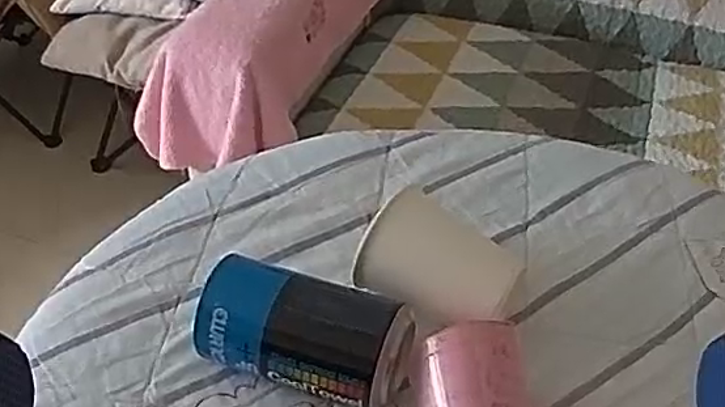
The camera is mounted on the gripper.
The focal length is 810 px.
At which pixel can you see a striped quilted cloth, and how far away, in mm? column 639, row 212, 545 mm
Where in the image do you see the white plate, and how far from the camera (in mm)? I'd need a view that shows the white plate, and this one doesn't.
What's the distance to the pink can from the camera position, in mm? Roughly 370 mm.
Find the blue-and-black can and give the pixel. column 305, row 326
